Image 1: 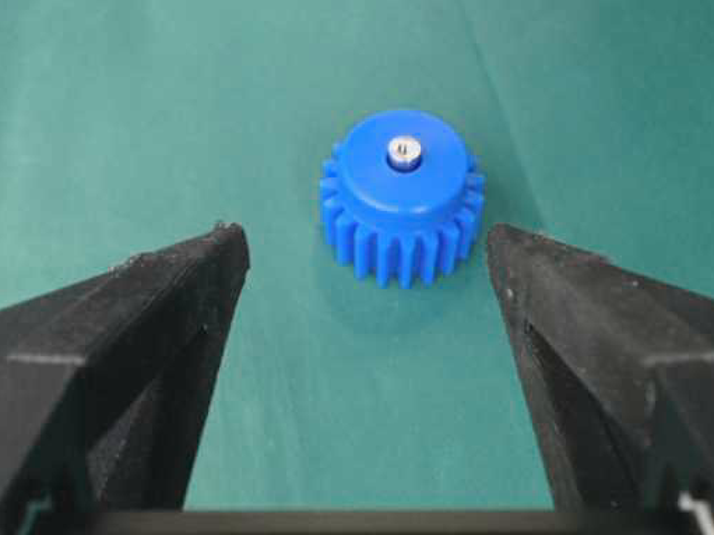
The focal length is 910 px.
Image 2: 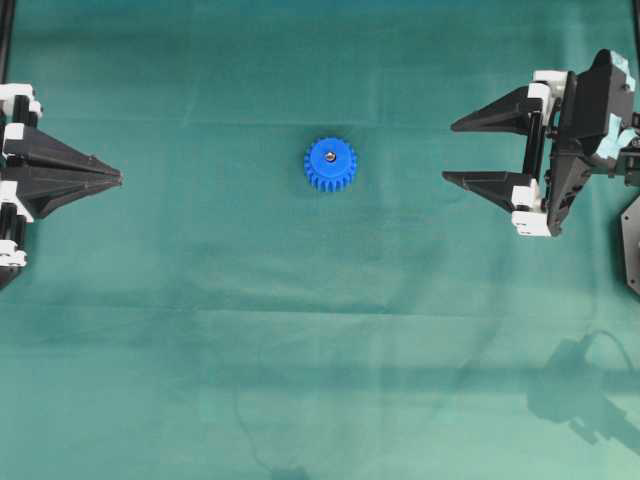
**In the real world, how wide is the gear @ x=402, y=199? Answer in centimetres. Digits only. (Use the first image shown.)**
6.2

